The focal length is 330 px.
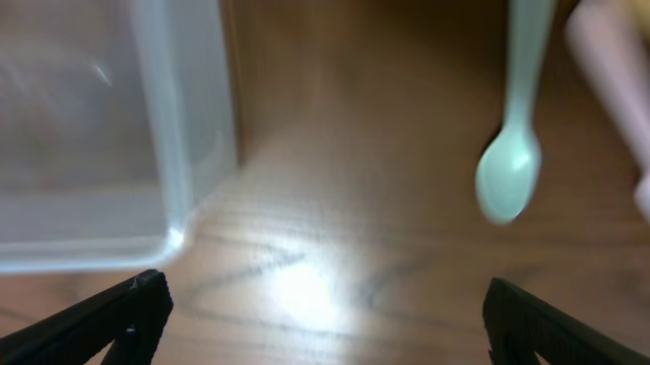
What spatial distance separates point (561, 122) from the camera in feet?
0.642

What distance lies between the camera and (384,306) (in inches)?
9.29

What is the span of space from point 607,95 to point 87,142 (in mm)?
331

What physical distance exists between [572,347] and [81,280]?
0.308m

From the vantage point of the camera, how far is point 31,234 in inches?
9.80

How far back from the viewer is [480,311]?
0.754 feet

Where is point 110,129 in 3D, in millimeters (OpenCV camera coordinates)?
(-144, -35, 222)

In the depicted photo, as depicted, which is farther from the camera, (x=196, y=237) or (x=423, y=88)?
(x=196, y=237)

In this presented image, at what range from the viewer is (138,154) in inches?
8.84

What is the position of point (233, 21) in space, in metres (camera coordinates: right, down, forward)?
(-0.054, -0.097, 0.199)

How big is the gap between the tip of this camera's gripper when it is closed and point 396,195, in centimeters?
13.3

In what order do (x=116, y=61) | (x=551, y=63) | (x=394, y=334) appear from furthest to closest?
(x=394, y=334)
(x=116, y=61)
(x=551, y=63)

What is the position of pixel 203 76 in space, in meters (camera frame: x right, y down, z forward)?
(-0.075, -0.066, 0.208)

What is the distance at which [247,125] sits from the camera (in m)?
0.214

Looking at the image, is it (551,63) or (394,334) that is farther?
(394,334)

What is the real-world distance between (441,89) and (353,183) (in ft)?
0.256

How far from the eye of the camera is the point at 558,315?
0.230ft

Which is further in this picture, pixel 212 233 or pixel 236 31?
pixel 212 233

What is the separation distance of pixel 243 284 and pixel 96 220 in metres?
0.118

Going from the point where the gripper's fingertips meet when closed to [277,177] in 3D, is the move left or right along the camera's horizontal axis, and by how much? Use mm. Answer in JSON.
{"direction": "left", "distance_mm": 29}

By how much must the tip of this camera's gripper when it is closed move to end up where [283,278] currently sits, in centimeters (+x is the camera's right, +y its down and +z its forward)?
(-2.7, 3.5, 14.3)

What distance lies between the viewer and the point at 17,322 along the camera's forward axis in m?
0.271

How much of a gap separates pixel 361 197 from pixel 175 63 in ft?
0.480

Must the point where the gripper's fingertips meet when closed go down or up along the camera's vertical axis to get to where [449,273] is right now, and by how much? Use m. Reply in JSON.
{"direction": "down", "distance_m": 0.028}

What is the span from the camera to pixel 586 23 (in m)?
0.177

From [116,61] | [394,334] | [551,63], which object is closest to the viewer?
[551,63]
